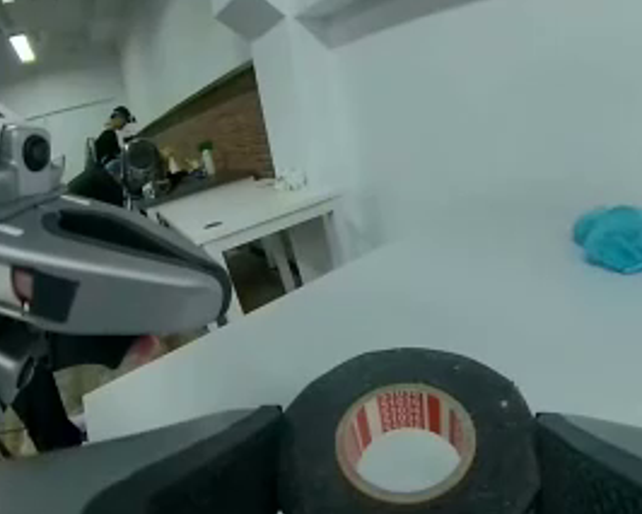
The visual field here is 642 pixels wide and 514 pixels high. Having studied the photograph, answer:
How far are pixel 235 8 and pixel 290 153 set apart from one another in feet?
2.27

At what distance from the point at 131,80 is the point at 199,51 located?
10.556ft

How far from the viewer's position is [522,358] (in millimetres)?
365

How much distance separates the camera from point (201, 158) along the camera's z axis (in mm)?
3144

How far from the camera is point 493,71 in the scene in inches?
34.64

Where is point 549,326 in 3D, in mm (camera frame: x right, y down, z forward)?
(282, 93, 396)

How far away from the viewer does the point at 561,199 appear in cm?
84.0

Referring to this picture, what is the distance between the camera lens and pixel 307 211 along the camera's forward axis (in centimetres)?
133.5

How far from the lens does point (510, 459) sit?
2.84 inches

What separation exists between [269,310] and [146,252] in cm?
47.4

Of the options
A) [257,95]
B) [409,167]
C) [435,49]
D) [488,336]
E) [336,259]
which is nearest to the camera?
[488,336]

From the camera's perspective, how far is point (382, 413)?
0.10 meters

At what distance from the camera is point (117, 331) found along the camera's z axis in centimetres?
15.1

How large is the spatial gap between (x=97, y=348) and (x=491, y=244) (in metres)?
0.66

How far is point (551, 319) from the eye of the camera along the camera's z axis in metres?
0.41

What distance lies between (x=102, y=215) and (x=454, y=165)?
1119 mm

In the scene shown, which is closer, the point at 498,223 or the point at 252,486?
the point at 252,486

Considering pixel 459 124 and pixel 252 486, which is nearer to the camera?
pixel 252 486

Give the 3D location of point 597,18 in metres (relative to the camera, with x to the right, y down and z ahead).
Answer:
(0.613, -0.569, 0.590)

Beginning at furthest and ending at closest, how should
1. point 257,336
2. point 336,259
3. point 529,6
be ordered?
point 336,259 → point 529,6 → point 257,336

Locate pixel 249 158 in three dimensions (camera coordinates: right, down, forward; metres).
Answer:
(-0.530, -0.709, 2.649)

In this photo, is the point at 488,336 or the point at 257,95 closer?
the point at 488,336

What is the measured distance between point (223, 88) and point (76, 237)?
9.302ft
